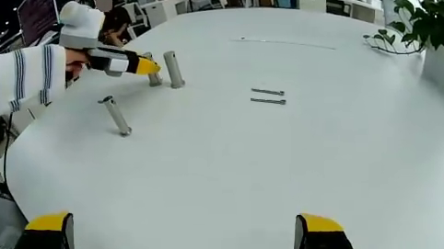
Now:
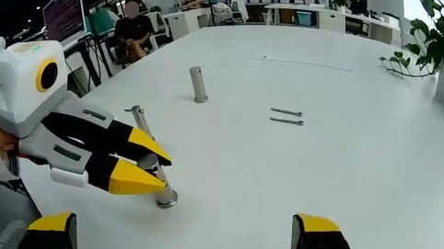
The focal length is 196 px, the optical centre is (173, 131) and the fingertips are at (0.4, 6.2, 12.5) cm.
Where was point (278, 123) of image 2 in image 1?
[259, 103]
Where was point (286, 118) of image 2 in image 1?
[268, 97]
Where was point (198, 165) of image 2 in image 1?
[179, 153]
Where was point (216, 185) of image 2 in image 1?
[199, 172]
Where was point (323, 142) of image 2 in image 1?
[309, 122]
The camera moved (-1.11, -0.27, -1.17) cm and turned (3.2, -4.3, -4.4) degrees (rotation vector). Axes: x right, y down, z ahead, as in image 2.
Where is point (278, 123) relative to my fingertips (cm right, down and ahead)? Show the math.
Match in image 1: (259, 103)
Lens distortion: too large to triangulate
Estimated depth ≈ 25.6 cm
Right of the camera ≈ 15.2 cm
Down from the camera ≈ -1.2 cm
From the fingertips = (right, down, depth) − fingertips = (15.2, -1.2, 25.6) − (0.4, 6.2, 12.5) = (14.8, -7.4, 13.1) cm
Between the fingers? no
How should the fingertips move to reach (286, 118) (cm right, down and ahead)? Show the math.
Match in image 1: (268, 97)
Lens distortion: too large to triangulate
Estimated depth ≈ 25.9 cm
Right of the camera ≈ 17.0 cm
Down from the camera ≈ -2.0 cm
From the fingertips = (right, down, depth) − fingertips = (17.0, -2.0, 25.9) − (0.4, 6.2, 12.5) = (16.6, -8.2, 13.4) cm
Between the fingers? no
